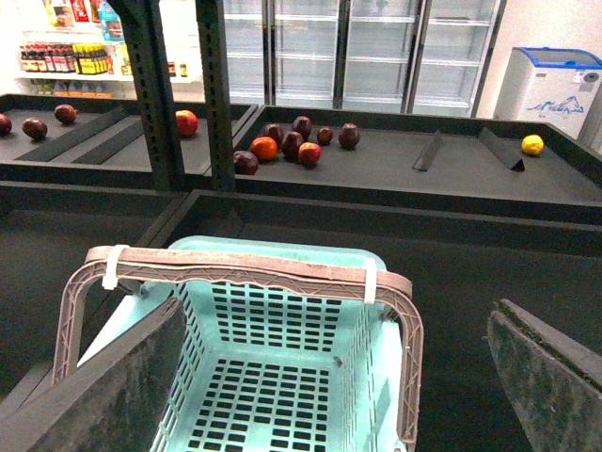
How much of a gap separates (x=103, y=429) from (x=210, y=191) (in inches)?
34.27

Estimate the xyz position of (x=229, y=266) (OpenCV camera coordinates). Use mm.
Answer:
(-55, 27, 291)

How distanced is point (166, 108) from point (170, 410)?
65.6 centimetres

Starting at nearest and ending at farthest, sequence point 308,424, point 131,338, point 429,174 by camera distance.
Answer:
point 131,338, point 308,424, point 429,174

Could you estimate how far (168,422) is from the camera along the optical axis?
461mm

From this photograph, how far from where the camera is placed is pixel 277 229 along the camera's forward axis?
0.910 meters

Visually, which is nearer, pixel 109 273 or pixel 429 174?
pixel 109 273

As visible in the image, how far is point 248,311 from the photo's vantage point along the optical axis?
0.550 meters

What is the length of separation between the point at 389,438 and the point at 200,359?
1.117 ft

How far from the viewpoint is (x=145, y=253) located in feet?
1.005

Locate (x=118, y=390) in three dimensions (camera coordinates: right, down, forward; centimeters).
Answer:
(-3.6, 3.1, 7.3)

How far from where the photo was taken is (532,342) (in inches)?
3.26

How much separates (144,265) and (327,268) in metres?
0.148

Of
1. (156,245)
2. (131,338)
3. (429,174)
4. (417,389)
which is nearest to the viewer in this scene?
(131,338)

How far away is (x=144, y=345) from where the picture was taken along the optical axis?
81mm

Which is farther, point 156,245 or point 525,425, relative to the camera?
point 156,245

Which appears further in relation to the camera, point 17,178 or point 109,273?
point 17,178

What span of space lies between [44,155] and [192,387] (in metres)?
1.143

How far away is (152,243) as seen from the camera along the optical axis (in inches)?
29.29

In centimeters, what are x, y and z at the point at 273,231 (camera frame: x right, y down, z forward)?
(-6.5, 0.2, 90.1)

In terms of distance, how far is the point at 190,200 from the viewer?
87.5 centimetres

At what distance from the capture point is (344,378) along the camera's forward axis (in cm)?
53.9
